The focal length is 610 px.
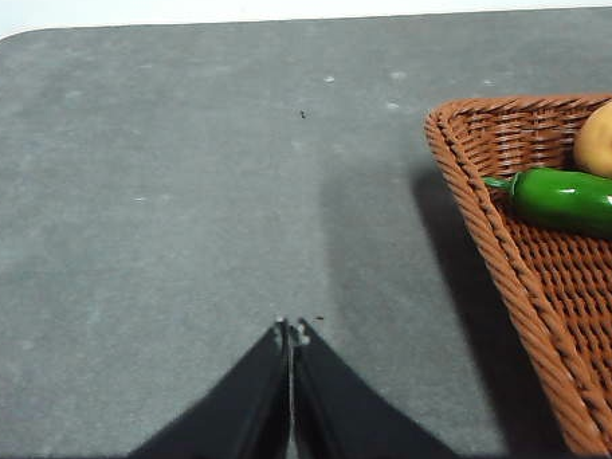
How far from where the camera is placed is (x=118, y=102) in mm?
530

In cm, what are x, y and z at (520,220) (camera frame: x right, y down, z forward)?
(11.9, -0.5, 34.4)

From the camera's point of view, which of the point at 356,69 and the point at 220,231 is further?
the point at 356,69

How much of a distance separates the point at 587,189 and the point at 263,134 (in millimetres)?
240

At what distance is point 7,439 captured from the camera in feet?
0.815

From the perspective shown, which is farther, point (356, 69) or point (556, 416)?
point (356, 69)

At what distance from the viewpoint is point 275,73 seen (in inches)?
22.96

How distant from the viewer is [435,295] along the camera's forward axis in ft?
1.038

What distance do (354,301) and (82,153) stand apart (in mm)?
254

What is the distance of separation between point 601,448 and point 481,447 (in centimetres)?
6.9

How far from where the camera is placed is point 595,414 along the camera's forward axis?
18.9 cm

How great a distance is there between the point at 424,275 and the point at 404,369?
0.069 meters

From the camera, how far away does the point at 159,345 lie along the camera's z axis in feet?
0.951

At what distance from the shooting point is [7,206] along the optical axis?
392 mm

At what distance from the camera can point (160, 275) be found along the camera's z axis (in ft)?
1.092

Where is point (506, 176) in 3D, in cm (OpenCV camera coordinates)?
(12.3, -3.3, 37.7)

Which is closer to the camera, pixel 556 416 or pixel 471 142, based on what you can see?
pixel 556 416
